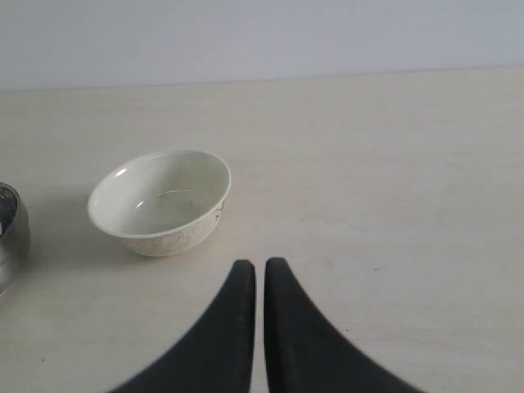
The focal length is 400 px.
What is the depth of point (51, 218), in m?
0.423
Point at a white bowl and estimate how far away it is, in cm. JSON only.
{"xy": [160, 201], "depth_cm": 41.4}
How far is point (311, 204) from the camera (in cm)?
40.1
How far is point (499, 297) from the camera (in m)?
0.296
